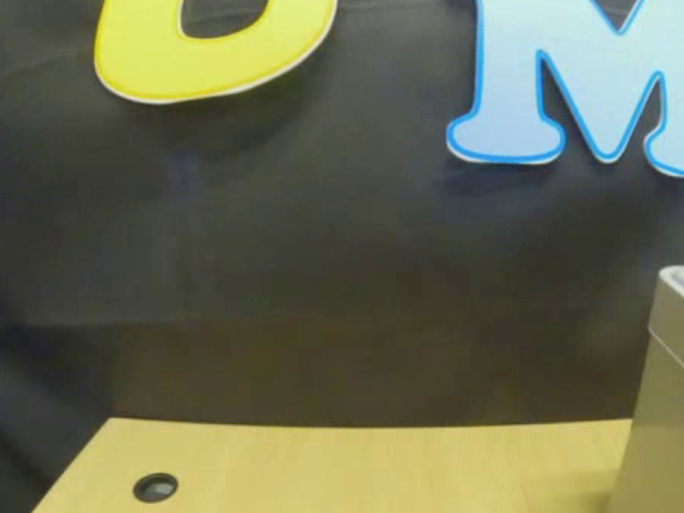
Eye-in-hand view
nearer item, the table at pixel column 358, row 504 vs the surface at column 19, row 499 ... the table at pixel column 358, row 504
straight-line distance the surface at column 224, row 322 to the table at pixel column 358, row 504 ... 28.0 centimeters
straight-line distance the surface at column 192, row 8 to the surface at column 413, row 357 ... 54.2 centimeters
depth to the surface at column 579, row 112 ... 47.8 centimeters
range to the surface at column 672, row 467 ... 24.1 centimeters
